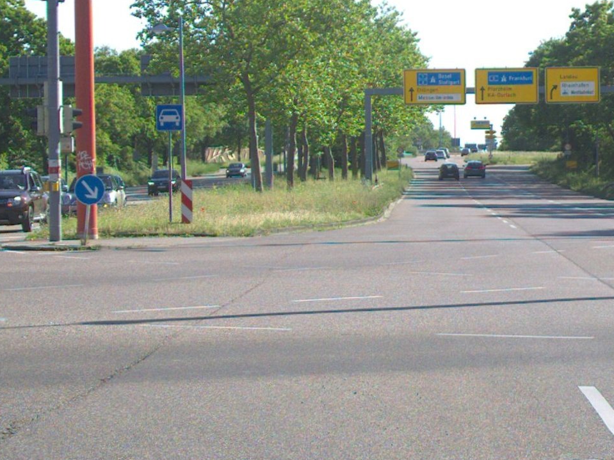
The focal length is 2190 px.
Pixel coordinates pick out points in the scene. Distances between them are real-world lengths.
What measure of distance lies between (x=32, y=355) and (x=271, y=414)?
481 cm

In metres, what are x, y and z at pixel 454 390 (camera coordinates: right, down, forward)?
(1.04, 1.12, 15.36)

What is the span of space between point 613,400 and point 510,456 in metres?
2.91

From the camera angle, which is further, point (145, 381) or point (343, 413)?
point (145, 381)

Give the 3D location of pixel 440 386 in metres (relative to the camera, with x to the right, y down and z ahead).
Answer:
(0.95, 1.11, 15.66)

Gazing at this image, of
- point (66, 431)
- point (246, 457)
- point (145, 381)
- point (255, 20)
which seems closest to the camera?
point (246, 457)

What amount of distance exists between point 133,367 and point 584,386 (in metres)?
3.65

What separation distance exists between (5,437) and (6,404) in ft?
5.14

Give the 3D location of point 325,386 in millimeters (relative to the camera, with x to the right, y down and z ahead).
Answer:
(134, 1103, 15604)

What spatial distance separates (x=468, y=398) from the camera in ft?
49.1

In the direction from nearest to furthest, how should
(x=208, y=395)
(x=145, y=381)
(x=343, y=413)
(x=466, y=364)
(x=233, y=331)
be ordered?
(x=343, y=413)
(x=208, y=395)
(x=145, y=381)
(x=466, y=364)
(x=233, y=331)

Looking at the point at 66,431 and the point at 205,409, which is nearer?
the point at 66,431

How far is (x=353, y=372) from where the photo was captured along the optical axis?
16680mm

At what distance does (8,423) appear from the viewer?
13.5 meters

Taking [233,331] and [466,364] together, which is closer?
[466,364]

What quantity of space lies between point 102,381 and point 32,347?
283cm

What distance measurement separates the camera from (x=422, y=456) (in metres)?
12.0

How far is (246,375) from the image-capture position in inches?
652

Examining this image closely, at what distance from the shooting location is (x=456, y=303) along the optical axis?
82.7 ft

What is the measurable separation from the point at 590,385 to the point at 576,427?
8.37ft

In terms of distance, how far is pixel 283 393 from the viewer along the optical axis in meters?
15.1

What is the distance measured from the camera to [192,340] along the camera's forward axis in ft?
64.8

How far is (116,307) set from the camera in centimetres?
2442
